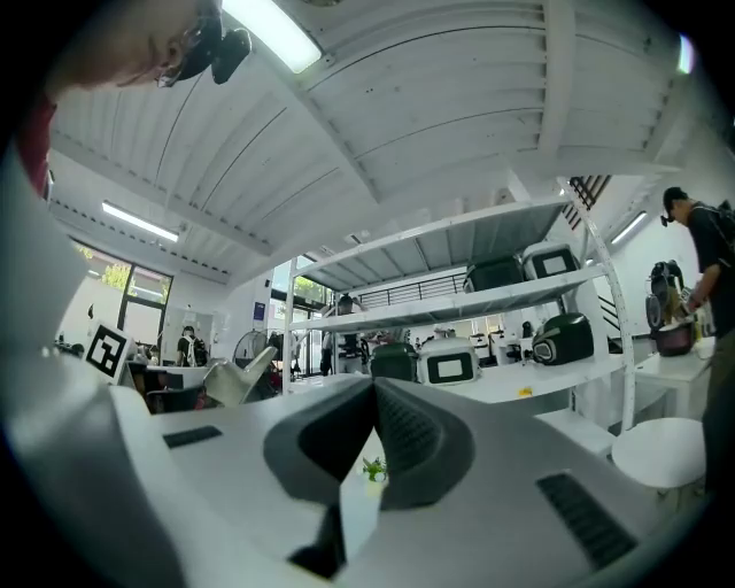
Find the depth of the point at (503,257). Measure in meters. 0.787 meters
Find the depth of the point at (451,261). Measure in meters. 1.292 meters
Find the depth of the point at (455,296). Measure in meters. 0.734 meters
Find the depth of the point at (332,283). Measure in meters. 1.595 meters
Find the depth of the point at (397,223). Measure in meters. 3.706 meters
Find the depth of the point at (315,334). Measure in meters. 5.502 meters
